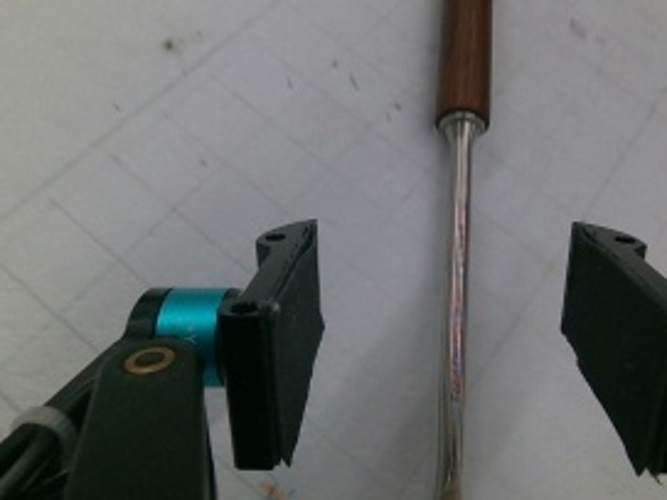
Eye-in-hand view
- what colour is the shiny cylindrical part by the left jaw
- It's teal blue.
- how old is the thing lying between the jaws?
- Can't tell its age from a photo.
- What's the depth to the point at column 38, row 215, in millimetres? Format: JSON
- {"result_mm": 152}
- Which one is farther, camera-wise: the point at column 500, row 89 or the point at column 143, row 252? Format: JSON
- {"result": "point at column 500, row 89"}
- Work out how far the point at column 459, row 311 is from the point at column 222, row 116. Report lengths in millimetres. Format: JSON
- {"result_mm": 92}
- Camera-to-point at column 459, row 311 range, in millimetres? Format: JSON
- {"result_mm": 149}
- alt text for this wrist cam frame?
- A utensil with a metal shaft and a wooden-looking handle lies on a pale, marked surface between two black gripper jaws.
